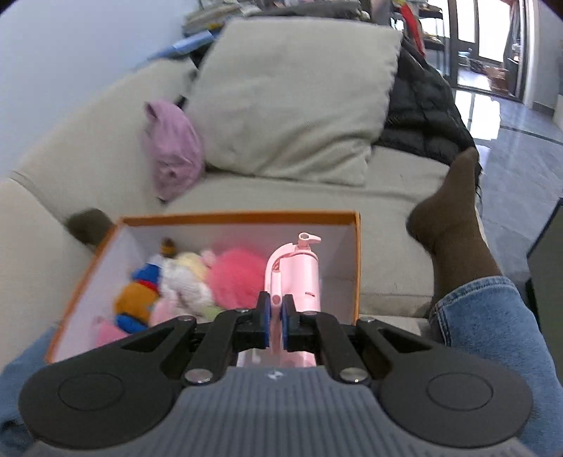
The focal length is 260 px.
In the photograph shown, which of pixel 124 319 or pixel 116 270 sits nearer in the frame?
pixel 124 319

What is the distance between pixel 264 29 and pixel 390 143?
0.378 metres

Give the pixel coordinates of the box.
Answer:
(357, 253)

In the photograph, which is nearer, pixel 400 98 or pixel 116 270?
pixel 116 270

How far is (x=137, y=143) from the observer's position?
492 mm

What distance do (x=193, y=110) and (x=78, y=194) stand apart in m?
0.290

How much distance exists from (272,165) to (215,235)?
0.221 metres

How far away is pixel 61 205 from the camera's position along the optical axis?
1.159 ft

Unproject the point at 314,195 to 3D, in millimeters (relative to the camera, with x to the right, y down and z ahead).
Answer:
(57, -64, 411)

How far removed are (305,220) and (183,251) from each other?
6.60 inches

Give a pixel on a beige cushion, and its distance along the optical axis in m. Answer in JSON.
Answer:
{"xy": [292, 98], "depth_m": 0.415}

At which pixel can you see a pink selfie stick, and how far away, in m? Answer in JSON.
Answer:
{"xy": [299, 274], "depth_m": 0.142}

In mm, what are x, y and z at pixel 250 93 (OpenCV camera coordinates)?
(-53, -270, 441)

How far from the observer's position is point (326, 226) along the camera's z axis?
9.31 inches

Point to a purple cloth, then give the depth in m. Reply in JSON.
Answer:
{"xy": [172, 148], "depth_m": 0.462}

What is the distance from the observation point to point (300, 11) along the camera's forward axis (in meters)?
0.759

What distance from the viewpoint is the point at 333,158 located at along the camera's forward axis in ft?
1.324

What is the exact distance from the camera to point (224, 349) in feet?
0.216

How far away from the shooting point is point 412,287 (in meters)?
0.301

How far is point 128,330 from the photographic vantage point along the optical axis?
26.2 cm

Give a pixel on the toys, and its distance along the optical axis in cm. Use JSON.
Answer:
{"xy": [197, 278], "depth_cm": 28.4}

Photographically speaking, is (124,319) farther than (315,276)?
Yes

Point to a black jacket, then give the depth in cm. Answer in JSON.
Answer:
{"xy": [422, 105], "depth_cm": 43.4}
